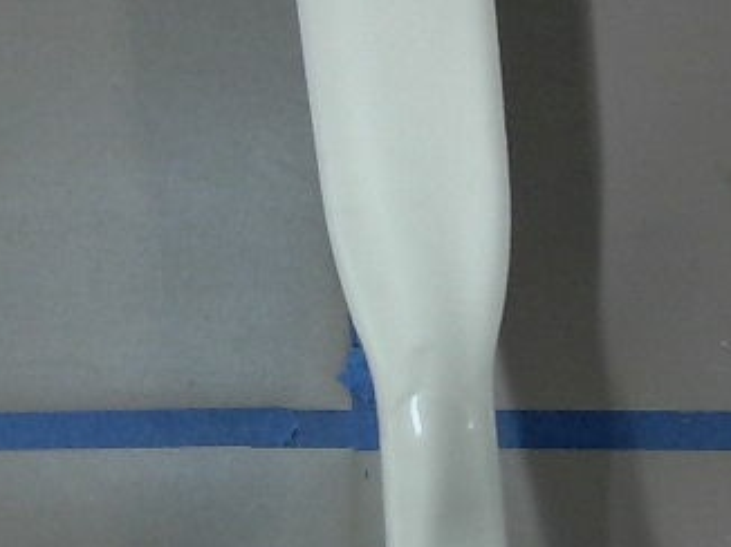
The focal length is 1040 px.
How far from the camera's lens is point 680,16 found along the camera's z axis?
0.746 ft

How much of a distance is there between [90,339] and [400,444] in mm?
98

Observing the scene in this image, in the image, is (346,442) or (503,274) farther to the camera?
(346,442)

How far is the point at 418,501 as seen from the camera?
18.5 cm

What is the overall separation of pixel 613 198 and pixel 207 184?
93 mm

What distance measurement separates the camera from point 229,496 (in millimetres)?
251

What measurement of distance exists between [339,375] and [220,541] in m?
0.049

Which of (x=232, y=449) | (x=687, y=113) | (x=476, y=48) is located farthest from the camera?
(x=232, y=449)

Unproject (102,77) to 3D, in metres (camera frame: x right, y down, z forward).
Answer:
(-0.059, -0.044, 0.246)

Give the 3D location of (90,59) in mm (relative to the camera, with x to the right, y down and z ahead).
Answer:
(-61, -48, 246)

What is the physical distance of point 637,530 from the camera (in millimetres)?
239

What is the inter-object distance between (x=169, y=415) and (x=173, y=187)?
0.174 feet

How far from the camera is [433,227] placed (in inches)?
7.15

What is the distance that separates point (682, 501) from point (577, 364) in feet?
0.134

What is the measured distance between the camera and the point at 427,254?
0.182 metres

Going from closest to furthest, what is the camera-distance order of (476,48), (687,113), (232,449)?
1. (476,48)
2. (687,113)
3. (232,449)

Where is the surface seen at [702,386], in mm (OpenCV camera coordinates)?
(78, 26, 234)

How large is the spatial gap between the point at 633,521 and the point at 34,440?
5.56 inches

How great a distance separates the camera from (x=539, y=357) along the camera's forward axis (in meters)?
0.239

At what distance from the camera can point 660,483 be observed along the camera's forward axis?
0.237m

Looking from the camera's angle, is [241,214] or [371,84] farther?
[241,214]

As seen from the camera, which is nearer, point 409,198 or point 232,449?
point 409,198

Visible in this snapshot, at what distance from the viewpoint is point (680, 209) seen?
23.1 centimetres
